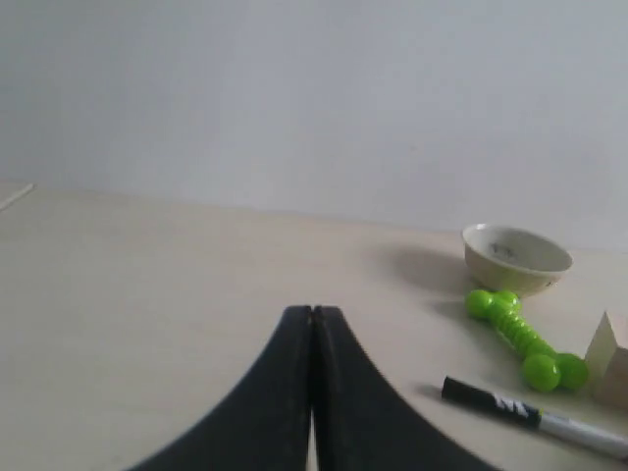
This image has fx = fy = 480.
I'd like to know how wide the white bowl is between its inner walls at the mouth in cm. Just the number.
12
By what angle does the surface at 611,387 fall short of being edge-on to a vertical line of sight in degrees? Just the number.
1
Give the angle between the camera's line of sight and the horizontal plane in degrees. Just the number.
26
